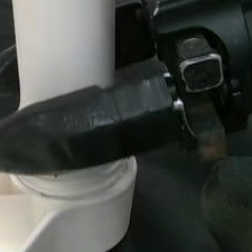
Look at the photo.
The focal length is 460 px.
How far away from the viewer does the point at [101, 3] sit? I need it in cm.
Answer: 16.1 centimeters
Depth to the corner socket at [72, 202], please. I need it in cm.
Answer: 17.9 centimeters
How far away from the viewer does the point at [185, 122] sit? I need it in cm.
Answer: 15.5 centimeters
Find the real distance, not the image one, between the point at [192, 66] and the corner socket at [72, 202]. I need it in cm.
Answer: 7.0 centimeters
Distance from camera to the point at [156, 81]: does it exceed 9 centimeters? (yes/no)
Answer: yes
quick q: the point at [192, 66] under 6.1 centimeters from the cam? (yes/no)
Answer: no
